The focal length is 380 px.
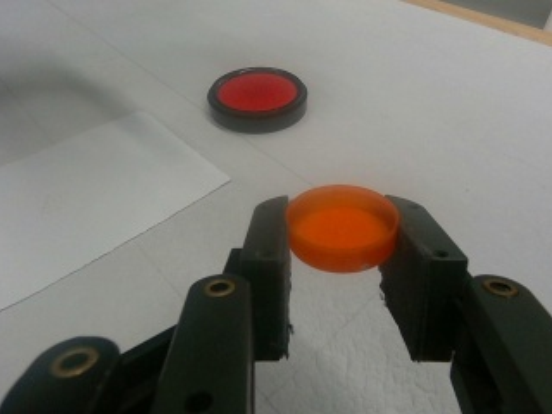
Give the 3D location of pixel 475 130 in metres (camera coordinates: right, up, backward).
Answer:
(0.134, 0.052, -0.242)

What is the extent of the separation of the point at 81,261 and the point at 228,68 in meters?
0.200

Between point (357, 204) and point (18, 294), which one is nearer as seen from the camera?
point (357, 204)

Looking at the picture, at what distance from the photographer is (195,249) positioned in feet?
0.601

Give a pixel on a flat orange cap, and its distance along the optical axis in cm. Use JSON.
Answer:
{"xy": [342, 226], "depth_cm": 8.1}

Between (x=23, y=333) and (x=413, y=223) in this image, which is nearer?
(x=413, y=223)

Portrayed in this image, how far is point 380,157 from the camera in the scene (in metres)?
0.225

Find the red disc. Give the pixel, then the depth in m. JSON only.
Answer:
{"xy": [257, 94], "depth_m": 0.260}

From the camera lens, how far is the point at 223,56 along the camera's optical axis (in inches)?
12.95

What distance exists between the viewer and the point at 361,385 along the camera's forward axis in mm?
135

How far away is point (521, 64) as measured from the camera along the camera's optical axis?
303 millimetres

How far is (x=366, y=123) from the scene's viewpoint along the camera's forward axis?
25.2cm

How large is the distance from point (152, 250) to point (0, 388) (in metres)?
0.073

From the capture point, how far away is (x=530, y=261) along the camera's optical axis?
0.551ft

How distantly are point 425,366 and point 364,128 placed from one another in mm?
158

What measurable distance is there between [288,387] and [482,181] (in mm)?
156

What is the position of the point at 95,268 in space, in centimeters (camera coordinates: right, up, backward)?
(-8.2, -2.8, -17.8)

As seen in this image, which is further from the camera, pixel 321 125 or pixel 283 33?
pixel 283 33

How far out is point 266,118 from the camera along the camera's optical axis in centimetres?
23.9
